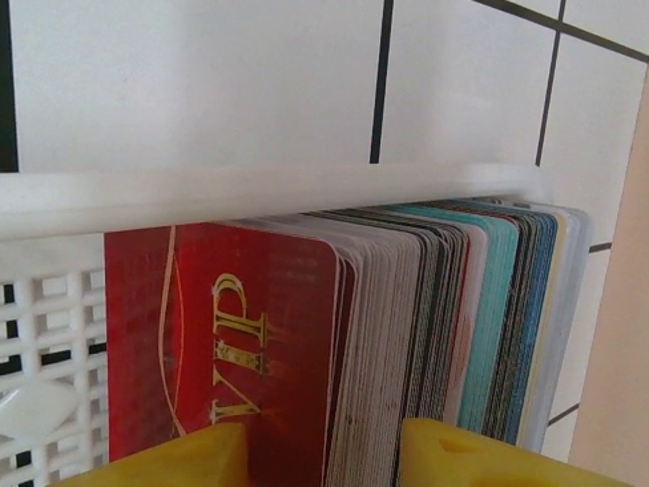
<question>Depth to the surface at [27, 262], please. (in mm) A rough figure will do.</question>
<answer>101 mm</answer>
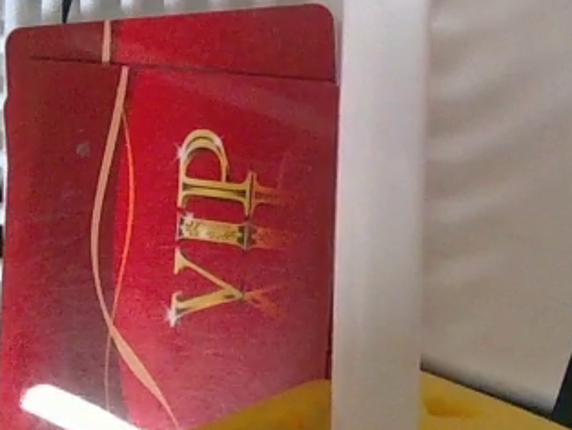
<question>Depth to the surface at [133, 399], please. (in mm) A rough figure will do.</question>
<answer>129 mm</answer>
